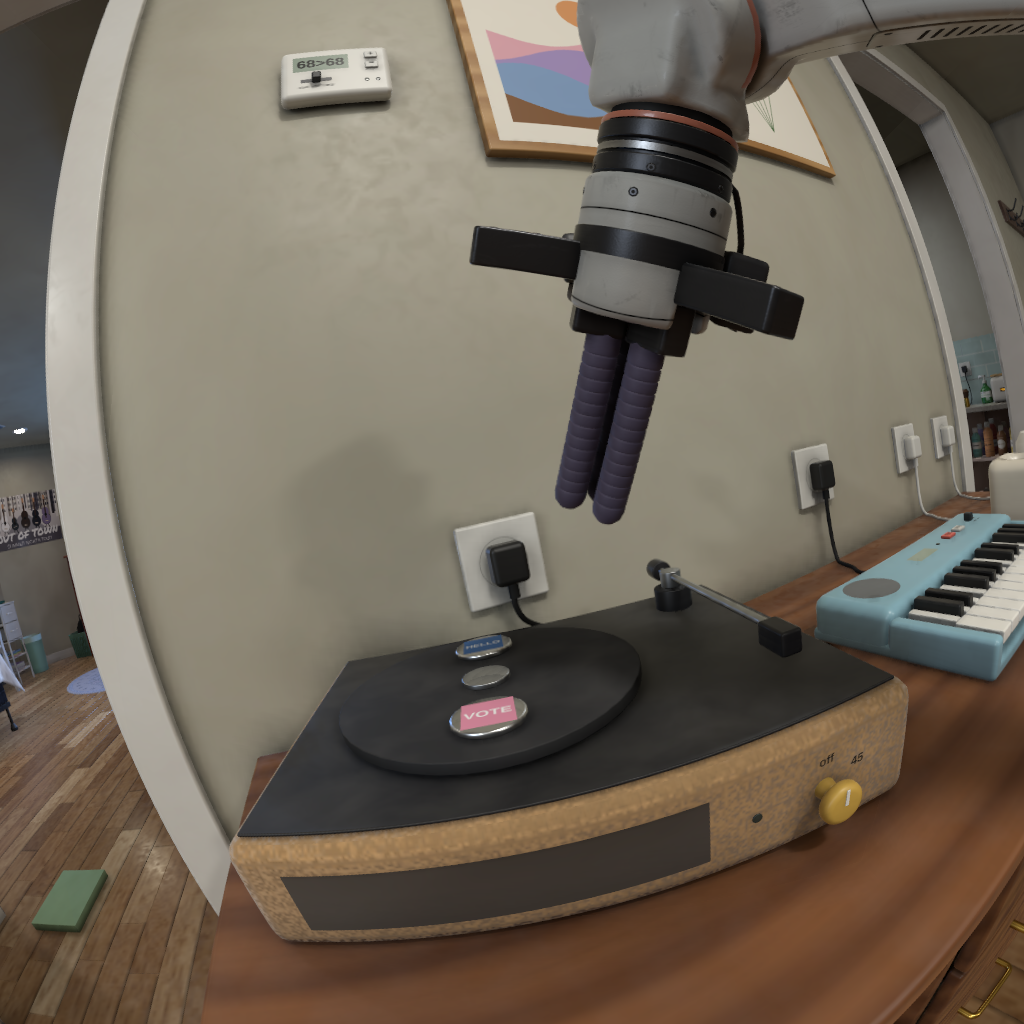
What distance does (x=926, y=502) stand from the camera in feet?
2.60

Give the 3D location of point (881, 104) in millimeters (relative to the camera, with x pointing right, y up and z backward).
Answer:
(1841, 2030, -1518)

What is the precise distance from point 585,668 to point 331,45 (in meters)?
0.75

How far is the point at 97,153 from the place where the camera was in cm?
34.3

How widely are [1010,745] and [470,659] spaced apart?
0.38m

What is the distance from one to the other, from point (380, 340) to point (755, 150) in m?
0.69

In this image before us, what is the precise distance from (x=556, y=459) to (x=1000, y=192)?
2.64m

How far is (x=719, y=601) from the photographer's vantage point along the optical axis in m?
0.32

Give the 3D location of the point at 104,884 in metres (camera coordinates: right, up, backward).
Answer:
(-1.242, -1.135, -0.923)

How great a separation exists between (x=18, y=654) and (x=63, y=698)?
4.705 ft

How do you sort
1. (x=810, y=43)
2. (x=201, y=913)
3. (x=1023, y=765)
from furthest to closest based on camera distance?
(x=201, y=913) > (x=1023, y=765) > (x=810, y=43)

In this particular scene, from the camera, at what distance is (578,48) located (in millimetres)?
522

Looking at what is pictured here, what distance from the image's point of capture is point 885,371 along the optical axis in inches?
29.18

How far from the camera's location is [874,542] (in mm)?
689

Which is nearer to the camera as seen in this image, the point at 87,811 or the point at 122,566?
the point at 122,566

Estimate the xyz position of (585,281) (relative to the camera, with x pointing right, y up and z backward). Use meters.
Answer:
(0.031, 0.097, -0.201)

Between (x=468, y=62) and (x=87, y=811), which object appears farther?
(x=87, y=811)

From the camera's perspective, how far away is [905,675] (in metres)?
0.32

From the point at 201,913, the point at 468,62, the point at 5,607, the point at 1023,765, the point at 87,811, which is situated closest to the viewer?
the point at 1023,765

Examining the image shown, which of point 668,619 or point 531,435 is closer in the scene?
point 668,619

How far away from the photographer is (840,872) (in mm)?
172

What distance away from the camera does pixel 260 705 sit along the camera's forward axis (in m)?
0.44

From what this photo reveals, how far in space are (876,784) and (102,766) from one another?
2839 mm
